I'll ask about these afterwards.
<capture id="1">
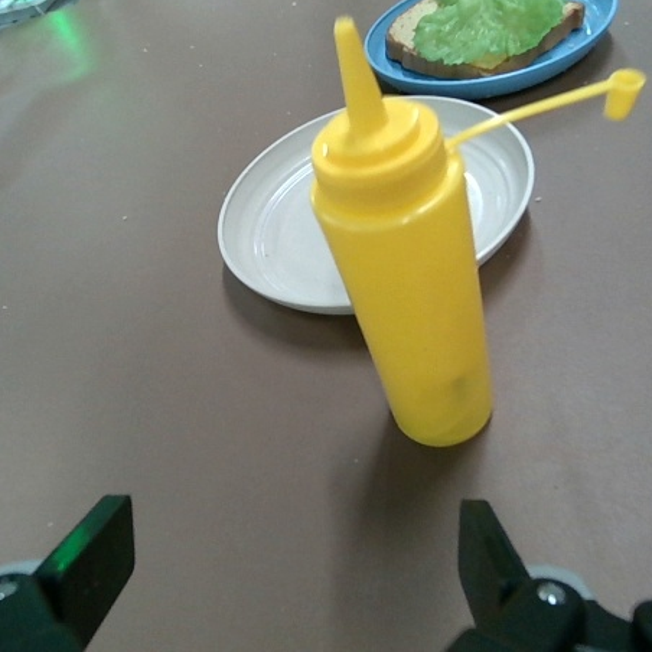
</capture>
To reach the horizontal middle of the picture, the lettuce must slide left.
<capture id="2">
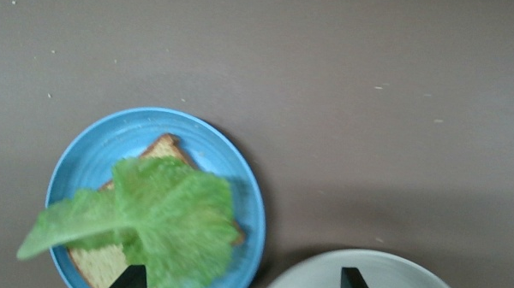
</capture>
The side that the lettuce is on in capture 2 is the left.
